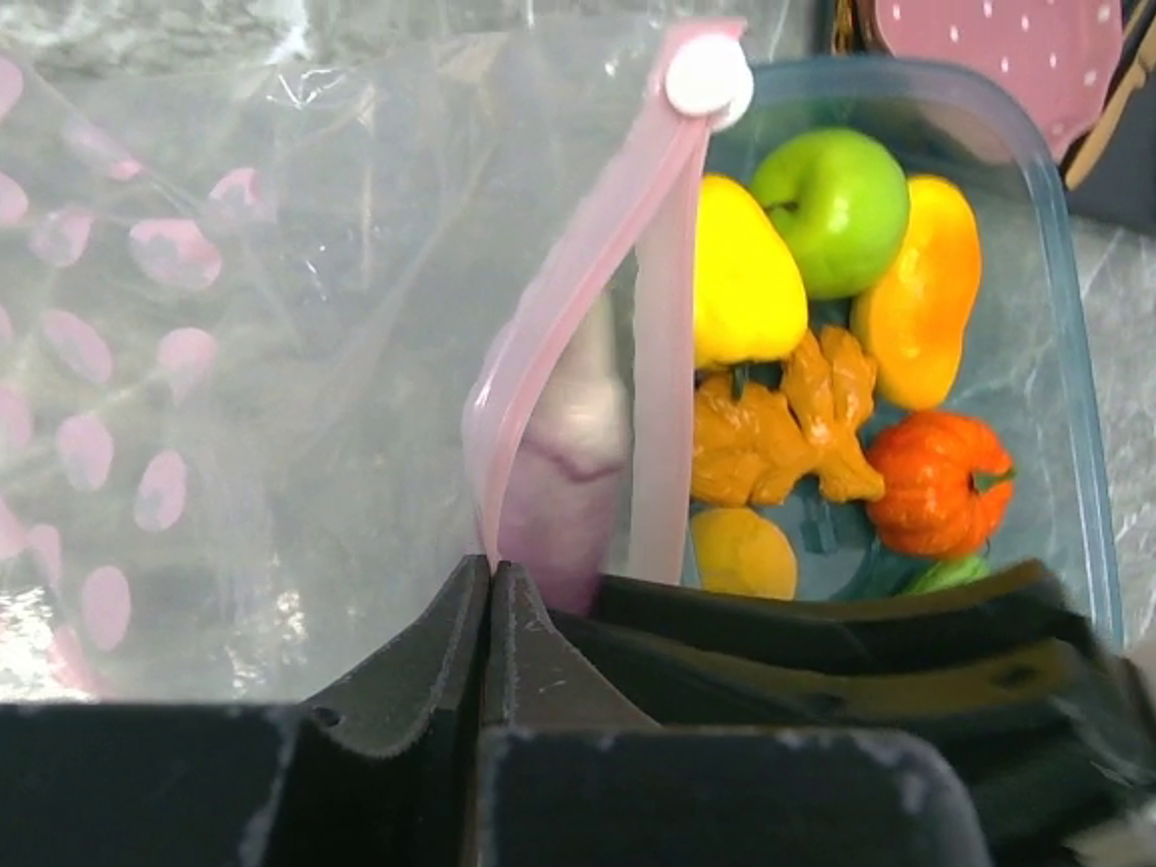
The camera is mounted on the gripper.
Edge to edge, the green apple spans 67 mm.
